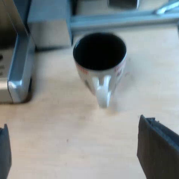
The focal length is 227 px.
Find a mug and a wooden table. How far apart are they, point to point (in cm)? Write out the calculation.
Mug: at (100, 63), depth ~ 41.1 cm
Wooden table: at (58, 123), depth ~ 40.8 cm
Offset across the image ~ 13.0 cm
Depth offset = 41.1 - 40.8 = 0.3 cm
Straight-line distance = sqrt(offset across the image**2 + depth offset**2) = sqrt(13.0**2 + 0.3**2) = 13.0 cm
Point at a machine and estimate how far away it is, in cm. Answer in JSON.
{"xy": [20, 74], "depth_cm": 41.8}
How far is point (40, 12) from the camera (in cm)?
45.4
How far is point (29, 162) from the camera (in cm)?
37.7
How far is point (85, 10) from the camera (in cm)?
55.9
